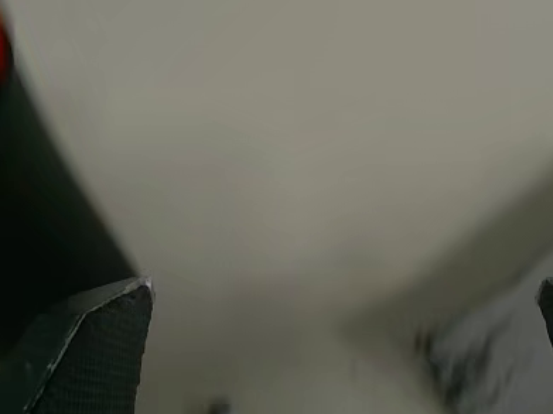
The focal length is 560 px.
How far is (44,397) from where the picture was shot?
61mm

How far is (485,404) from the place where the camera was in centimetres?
17.5

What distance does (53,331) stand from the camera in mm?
70

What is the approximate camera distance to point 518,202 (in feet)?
0.714

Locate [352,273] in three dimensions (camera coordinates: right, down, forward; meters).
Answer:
(0.029, 0.025, 0.210)

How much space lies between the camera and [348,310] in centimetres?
20.2

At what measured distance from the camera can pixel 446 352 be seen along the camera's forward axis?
6.84 inches

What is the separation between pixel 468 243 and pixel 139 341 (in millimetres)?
151

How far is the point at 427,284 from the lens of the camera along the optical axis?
204 mm

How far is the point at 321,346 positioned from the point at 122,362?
12.0cm

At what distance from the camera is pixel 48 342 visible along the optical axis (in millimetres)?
68

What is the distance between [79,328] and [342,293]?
14.4 cm

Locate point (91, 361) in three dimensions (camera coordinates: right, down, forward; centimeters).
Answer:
(-2.5, 2.1, 7.4)

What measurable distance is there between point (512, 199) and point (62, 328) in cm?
19.2

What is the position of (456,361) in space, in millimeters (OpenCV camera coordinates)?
(58, 49, 173)

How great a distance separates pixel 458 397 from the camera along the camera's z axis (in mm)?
173
